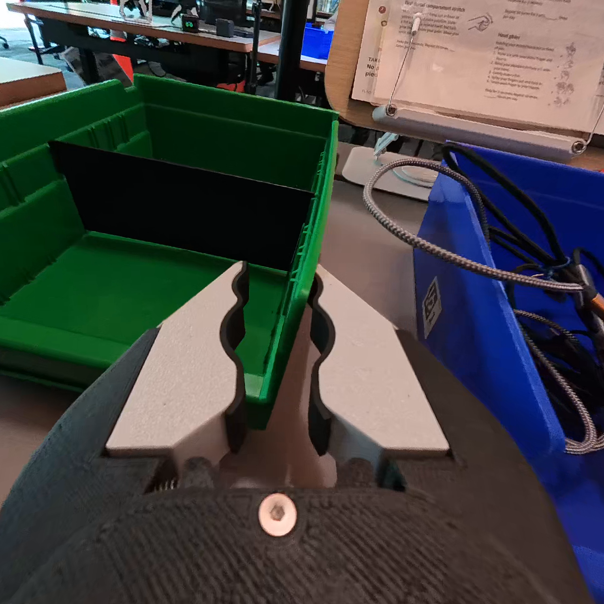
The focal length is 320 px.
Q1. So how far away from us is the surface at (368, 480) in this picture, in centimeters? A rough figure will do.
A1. 6 centimeters

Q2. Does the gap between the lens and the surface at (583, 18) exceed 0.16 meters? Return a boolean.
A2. True

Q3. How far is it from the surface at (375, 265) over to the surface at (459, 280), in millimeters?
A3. 129 millimeters

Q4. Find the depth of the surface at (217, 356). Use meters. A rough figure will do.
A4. 0.08 meters

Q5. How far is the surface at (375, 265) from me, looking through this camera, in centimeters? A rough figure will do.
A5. 31 centimeters

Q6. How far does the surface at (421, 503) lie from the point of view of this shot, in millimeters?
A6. 54 millimeters

